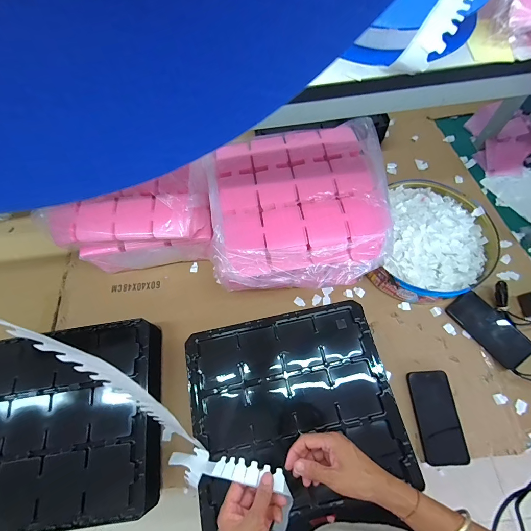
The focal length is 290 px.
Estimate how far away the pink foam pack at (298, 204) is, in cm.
61.3
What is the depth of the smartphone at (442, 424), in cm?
58.3
